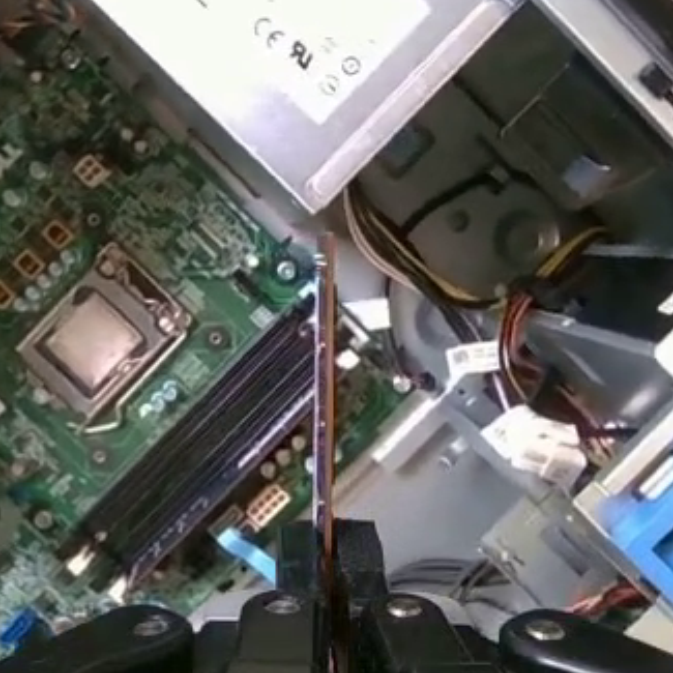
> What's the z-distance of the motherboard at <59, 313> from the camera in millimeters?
~358 mm
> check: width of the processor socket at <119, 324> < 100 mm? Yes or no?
yes
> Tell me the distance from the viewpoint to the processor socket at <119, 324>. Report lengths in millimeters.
~360 mm
